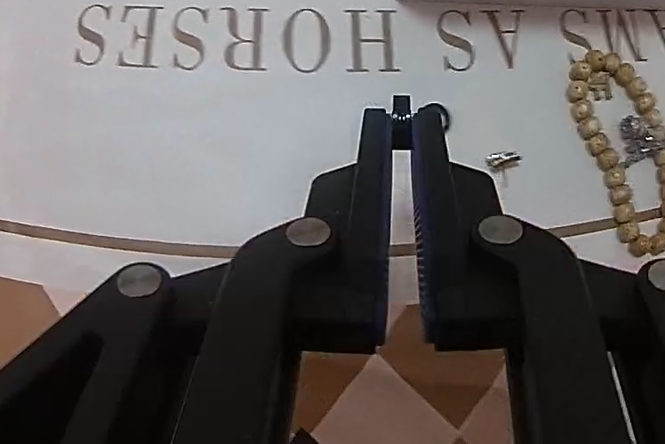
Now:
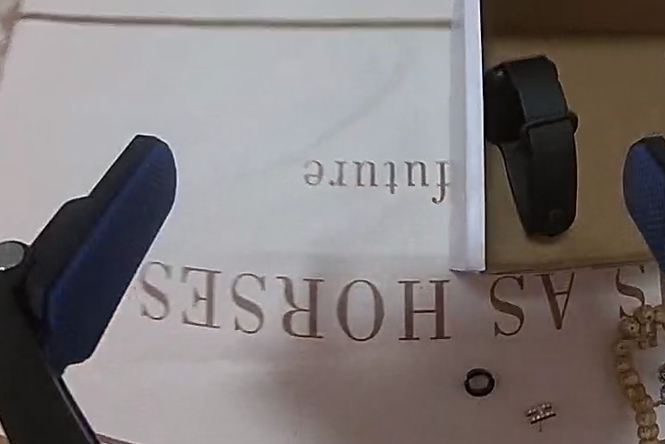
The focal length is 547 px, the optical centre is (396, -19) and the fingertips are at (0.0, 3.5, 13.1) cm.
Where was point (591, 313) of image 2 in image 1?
[542, 55]
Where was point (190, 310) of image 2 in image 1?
[127, 50]
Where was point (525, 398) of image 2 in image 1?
[483, 141]
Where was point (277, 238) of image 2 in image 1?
out of view
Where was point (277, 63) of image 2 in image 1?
out of view
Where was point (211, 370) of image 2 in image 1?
[144, 115]
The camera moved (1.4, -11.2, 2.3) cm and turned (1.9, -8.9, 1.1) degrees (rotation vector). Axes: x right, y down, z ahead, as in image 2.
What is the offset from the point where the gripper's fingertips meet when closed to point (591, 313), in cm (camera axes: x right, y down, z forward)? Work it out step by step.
Same point in image 1: (542, 55)
Lens distortion: too large to triangulate
Depth ≈ 20.4 cm
Right of the camera ≈ 8.9 cm
Down from the camera ≈ 15.1 cm
From the fingertips = (right, down, depth) - fingertips = (8.9, 15.1, 20.4) - (0.0, 3.5, 13.1) = (8.9, 11.6, 7.3) cm
Is that point where the fingertips would close? no
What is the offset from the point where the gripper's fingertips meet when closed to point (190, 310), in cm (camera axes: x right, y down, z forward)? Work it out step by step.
Same point in image 1: (127, 50)
Lens distortion: too large to triangulate
Depth ≈ 20.4 cm
Right of the camera ≈ -9.4 cm
Down from the camera ≈ 15.0 cm
From the fingertips = (right, down, depth) - fingertips = (-9.4, 15.0, 20.4) - (0.0, 3.5, 13.1) = (-9.4, 11.5, 7.3) cm
Is that point where the fingertips would close? no
